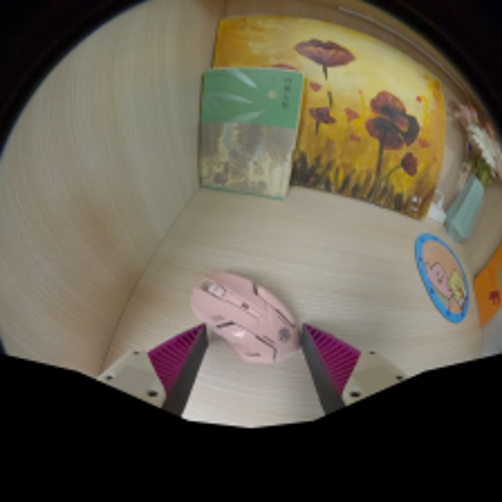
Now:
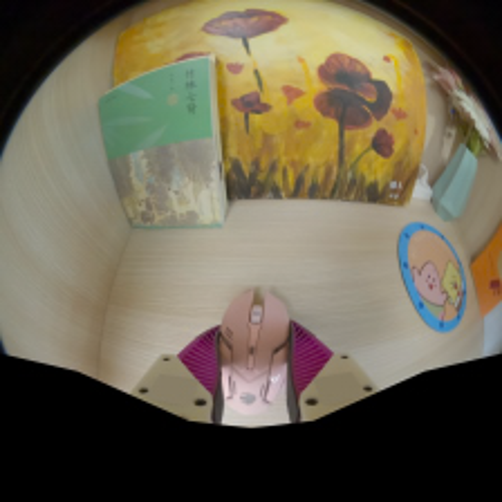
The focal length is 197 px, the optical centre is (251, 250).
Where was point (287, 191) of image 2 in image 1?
[336, 186]
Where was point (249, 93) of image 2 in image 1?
[322, 107]
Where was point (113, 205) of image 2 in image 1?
[193, 159]
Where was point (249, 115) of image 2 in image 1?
[320, 123]
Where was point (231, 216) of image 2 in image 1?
[290, 196]
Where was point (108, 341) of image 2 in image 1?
[156, 269]
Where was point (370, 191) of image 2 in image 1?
[397, 200]
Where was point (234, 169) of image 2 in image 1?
[300, 159]
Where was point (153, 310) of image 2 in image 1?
[216, 246]
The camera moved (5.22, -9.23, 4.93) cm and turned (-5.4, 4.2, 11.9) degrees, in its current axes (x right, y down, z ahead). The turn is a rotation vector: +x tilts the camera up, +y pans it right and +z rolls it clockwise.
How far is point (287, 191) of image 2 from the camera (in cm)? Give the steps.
In image 1: (336, 186)
Lens distortion: too large to triangulate
Estimated depth ≈ 28.4 cm
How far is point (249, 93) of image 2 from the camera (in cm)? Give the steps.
In image 1: (322, 107)
Lens distortion: too large to triangulate
Estimated depth ≈ 18.5 cm
